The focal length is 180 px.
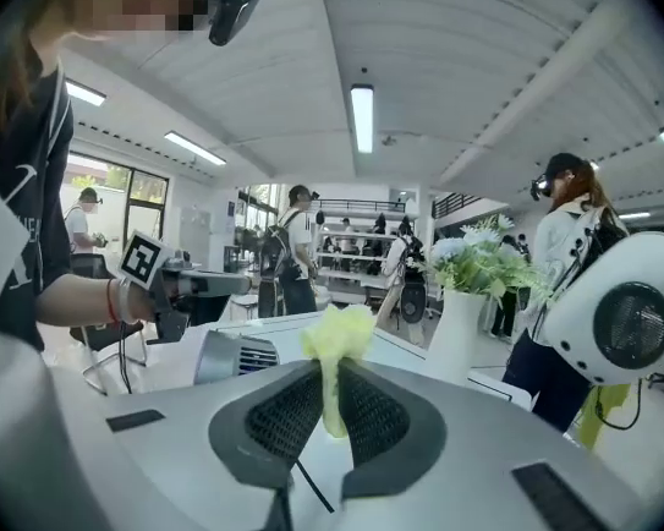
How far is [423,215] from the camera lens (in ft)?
12.08

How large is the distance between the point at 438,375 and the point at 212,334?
37.8cm

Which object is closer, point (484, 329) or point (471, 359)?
point (471, 359)

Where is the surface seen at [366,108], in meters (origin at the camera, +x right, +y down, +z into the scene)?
(0.351, -1.613, 1.561)

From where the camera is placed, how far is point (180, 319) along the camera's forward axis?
21.6cm

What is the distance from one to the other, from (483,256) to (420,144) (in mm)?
3365

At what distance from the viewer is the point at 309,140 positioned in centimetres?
283.6

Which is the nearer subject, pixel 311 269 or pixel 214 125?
pixel 311 269

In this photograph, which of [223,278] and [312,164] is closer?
[223,278]

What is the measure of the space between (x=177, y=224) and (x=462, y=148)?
5.92 meters

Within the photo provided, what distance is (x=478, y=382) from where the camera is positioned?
13.82 inches

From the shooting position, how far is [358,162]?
11.469 ft

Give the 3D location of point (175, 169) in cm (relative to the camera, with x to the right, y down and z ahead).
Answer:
(-380.6, -237.3, 343.3)

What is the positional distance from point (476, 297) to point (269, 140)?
3.70 m

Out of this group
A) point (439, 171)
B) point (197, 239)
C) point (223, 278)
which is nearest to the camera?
point (223, 278)

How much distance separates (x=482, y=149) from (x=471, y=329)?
3234 millimetres

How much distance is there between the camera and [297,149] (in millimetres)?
3184

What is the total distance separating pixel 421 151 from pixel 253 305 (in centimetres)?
362.0

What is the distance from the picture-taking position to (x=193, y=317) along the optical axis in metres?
0.24

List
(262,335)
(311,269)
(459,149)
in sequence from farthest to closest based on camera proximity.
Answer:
(459,149) → (311,269) → (262,335)

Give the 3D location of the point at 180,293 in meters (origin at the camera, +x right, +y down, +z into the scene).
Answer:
(-0.211, 0.037, 0.213)

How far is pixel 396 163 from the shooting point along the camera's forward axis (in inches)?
132.80

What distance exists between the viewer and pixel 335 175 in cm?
405.7
